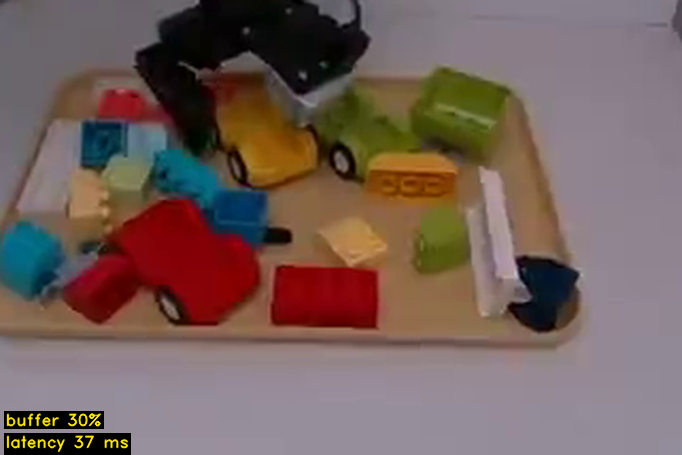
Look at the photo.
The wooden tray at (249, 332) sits 418 mm from the gripper's fingertips.
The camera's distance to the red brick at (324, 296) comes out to 504 mm.
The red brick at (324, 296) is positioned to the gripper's left.
